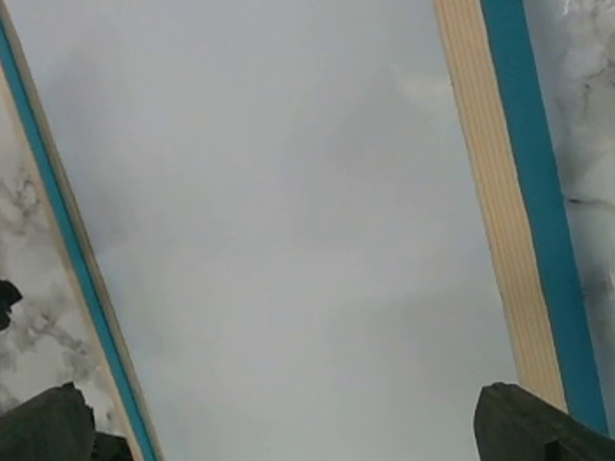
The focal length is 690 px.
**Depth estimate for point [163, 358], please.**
~423 mm

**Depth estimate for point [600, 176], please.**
~193 mm

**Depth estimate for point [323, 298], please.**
~295 mm

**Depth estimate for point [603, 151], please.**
~191 mm

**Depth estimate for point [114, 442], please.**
~534 mm

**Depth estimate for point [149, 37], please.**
~333 mm

